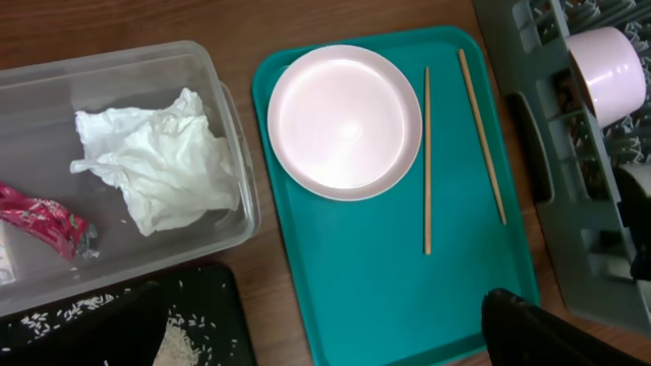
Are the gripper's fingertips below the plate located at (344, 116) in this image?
Yes.
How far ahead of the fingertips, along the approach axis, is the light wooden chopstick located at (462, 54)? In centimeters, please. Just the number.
40.4
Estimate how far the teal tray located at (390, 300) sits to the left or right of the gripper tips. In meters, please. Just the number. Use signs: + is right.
+0.079
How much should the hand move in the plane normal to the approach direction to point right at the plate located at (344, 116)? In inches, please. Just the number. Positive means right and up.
[+0.9, -1.3]
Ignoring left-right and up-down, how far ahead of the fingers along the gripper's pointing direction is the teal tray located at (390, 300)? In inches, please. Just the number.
9.2
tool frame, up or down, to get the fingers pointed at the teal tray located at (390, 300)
down
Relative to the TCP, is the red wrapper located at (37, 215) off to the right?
No.
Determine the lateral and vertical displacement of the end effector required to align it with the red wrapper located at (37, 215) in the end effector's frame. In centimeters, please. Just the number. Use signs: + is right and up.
[-28.6, -9.8]
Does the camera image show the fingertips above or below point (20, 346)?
Above.
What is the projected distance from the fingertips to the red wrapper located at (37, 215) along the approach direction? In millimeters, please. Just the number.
206
